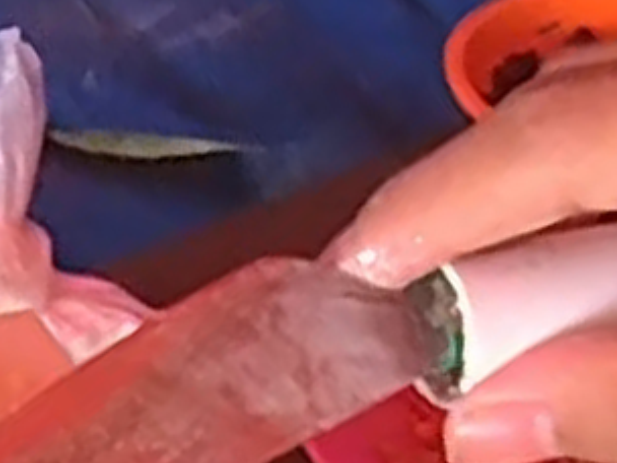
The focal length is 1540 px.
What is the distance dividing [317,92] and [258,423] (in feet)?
2.554

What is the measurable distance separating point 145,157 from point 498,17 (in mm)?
267

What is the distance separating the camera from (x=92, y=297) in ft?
1.658

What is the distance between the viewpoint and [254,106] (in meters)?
0.952

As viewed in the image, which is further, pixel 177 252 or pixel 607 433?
pixel 177 252

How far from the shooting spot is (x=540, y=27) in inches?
30.02

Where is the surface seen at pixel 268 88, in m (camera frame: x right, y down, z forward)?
(-0.024, -0.088, 0.952)

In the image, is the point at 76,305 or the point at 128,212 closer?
the point at 76,305

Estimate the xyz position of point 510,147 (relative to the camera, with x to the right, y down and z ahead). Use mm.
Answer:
(26, -11, 197)

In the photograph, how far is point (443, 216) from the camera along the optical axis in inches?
8.08

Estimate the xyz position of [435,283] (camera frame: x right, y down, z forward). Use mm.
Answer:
(18, 7, 216)

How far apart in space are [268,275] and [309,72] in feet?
2.492

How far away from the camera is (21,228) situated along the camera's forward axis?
49.4 centimetres

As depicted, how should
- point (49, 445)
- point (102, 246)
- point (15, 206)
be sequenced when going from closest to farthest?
point (49, 445) → point (15, 206) → point (102, 246)

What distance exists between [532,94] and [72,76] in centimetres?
69.1

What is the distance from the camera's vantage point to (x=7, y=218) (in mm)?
492

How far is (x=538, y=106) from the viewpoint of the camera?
0.639ft

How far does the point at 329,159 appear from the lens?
0.998 meters

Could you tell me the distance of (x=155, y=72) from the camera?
899 mm

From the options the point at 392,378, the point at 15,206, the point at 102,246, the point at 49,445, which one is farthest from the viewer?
the point at 102,246

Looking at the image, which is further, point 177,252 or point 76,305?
point 177,252

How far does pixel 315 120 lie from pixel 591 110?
31.13 inches

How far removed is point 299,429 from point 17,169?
30.1cm
